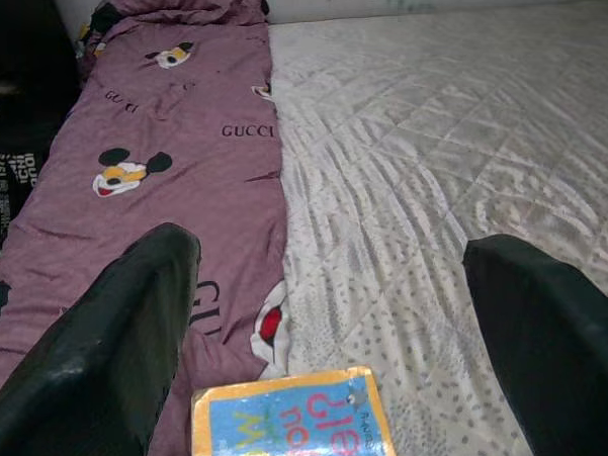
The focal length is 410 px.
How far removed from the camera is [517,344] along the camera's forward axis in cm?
8.0

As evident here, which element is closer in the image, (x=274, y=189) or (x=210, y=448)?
(x=210, y=448)

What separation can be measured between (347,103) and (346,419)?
0.66 metres

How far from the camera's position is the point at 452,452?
0.38m

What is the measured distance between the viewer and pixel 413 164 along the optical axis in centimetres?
71.2

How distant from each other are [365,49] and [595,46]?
1.945 feet

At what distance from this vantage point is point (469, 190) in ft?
2.16

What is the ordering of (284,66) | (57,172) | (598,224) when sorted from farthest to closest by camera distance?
1. (284,66)
2. (57,172)
3. (598,224)

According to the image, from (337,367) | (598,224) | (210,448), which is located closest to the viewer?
(210,448)

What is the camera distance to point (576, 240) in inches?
22.59

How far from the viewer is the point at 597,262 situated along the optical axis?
544 millimetres

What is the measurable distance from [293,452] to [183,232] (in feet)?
1.16

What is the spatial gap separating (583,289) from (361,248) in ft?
1.67

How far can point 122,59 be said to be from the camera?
1.01 metres

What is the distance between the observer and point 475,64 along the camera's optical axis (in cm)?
100.9

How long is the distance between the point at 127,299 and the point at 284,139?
740 mm

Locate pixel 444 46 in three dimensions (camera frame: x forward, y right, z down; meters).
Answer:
(1.096, 0.374, -0.485)

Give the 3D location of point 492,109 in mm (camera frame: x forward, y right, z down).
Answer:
(841, 384, -241)

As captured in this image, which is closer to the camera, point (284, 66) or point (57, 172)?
point (57, 172)

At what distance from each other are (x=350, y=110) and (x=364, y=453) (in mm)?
657

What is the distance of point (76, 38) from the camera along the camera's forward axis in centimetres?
119.5

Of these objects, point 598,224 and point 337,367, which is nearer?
point 337,367

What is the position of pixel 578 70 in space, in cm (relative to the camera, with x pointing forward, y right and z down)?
(97.0, 64.4, -37.1)
